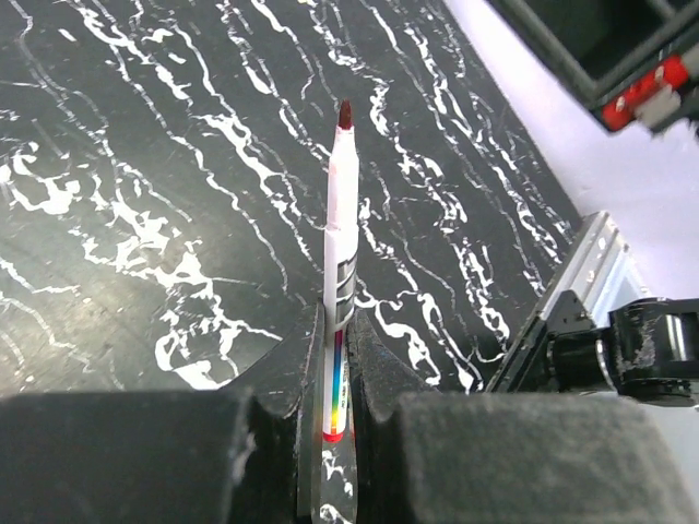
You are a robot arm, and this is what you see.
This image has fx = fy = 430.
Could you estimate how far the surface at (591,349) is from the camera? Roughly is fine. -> About 41 cm.
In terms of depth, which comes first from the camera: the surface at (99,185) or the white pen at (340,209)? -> The nearer one is the white pen at (340,209).
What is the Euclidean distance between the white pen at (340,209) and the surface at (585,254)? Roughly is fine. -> About 55 cm.
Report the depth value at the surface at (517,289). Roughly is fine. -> About 46 cm.
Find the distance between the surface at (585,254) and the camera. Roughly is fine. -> The camera is 57 cm from the surface at (585,254).
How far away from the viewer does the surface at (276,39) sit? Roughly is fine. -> Maybe 37 cm.
